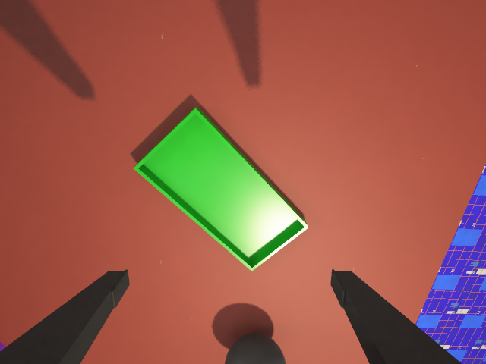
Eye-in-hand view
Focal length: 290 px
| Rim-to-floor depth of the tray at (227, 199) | 0.3 inches |
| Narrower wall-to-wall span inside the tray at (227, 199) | 2.2 inches |
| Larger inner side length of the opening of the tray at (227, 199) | 4.9 inches |
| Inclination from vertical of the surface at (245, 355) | 13° |
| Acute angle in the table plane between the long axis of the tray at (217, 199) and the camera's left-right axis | 48° |
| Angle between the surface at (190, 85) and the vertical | 90° |
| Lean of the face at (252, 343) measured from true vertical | 6° |
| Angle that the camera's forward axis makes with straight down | 23° |
